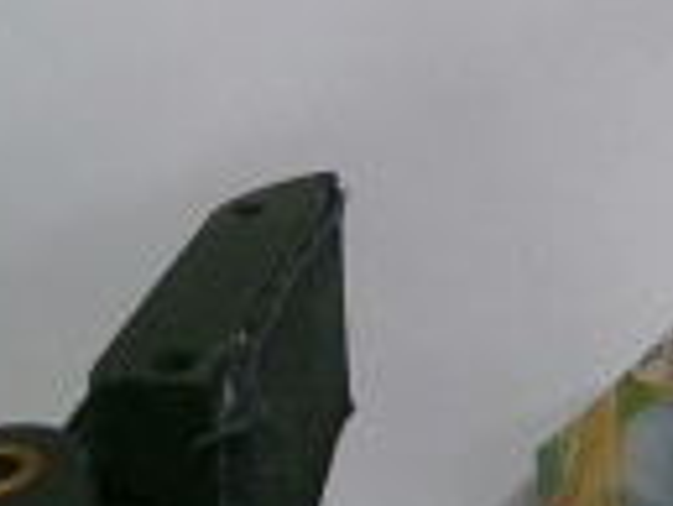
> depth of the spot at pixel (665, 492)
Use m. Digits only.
0.177
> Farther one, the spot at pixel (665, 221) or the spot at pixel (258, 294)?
spot at pixel (665, 221)
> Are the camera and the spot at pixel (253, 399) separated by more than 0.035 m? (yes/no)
yes
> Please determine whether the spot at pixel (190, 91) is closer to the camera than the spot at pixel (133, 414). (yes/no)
no
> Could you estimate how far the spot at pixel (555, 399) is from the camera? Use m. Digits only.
0.263
